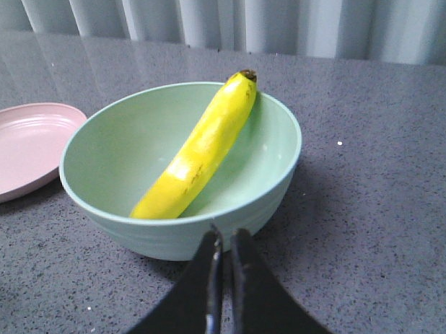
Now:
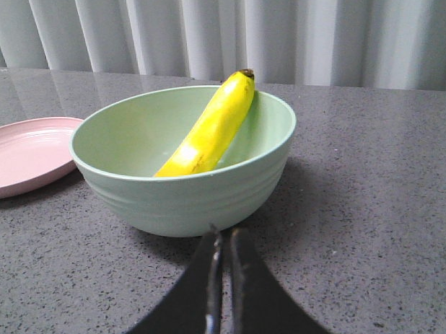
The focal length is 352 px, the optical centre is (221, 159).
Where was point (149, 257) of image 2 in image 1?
[149, 275]
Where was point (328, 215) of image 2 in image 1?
[331, 226]
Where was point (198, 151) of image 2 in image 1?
[196, 162]
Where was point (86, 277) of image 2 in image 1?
[87, 298]
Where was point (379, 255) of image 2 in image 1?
[382, 275]
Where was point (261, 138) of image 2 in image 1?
[263, 141]
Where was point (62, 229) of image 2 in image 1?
[60, 241]
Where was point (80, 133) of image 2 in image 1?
[72, 148]
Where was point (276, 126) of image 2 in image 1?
[279, 134]
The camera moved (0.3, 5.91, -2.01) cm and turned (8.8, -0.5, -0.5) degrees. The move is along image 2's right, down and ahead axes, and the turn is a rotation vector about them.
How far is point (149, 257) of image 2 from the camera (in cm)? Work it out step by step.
Same point in image 1: (149, 275)
Lens distortion: small
Corrected for the turn = (149, 275) rotated by (-8.8, 0.5, 0.5) degrees = (146, 338)
Parallax in y = 338 - 257 = 81 px
Pixels from centre = 338 - 159 = 179 px
Depth = (focal length × move down - pixels from centre × move ahead) / parallax = (352 × 5.91 - 179 × (-2.01)) / 81 = (2080.32 - (-359.79)) / 81 = 2440.11 / 81 = 30.1 cm
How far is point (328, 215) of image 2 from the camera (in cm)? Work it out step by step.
Same point in image 1: (331, 226)
Lens distortion: small
Corrected for the turn = (331, 226) rotated by (-8.8, 0.5, 0.5) degrees = (338, 286)
Parallax in y = 286 - 215 = 71 px
Pixels from centre = 286 - 159 = 127 px
Depth = (focal length × move down - pixels from centre × move ahead) / parallax = (352 × 5.91 - 127 × (-2.01)) / 71 = (2080.32 - (-255.27)) / 71 = 2335.59 / 71 = 32.9 cm
